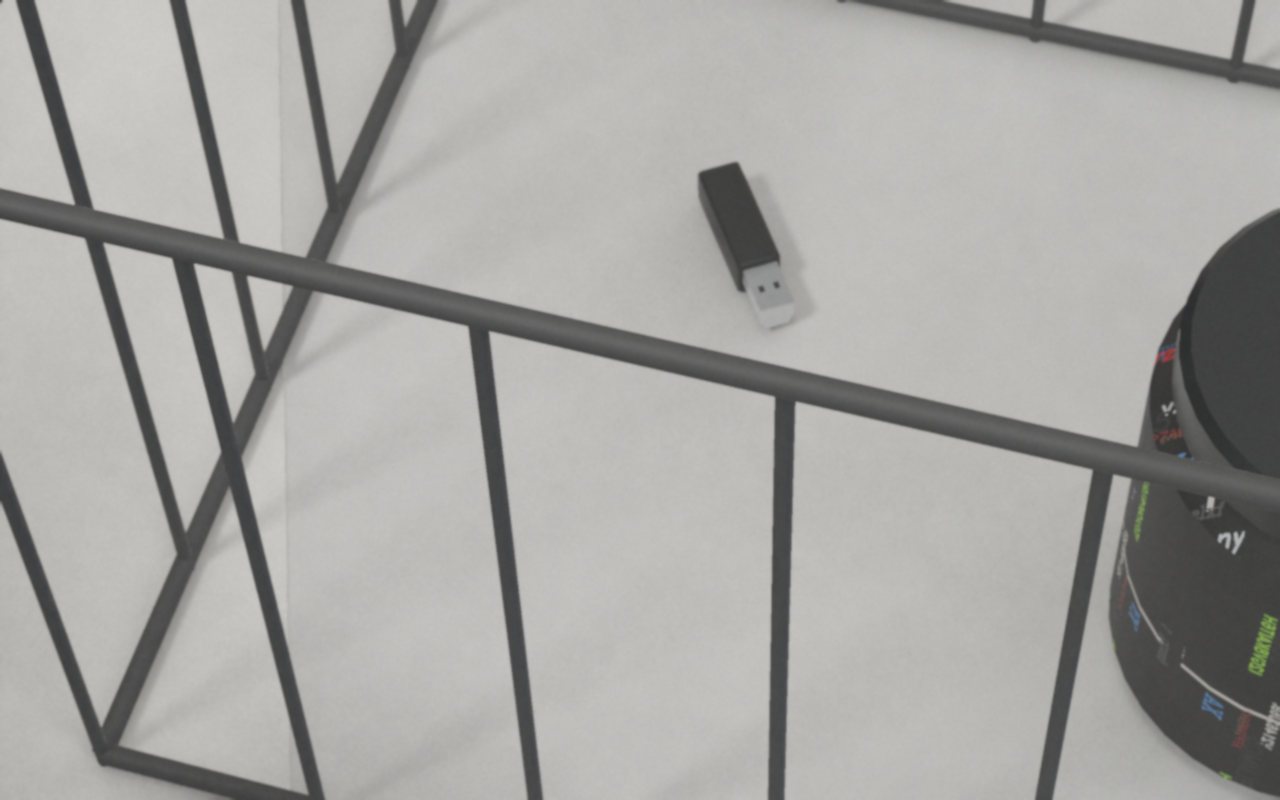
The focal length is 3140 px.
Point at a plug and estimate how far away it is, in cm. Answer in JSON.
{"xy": [745, 241], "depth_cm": 70.1}
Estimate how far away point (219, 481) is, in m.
0.676
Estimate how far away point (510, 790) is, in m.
0.640
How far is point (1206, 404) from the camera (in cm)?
56.3
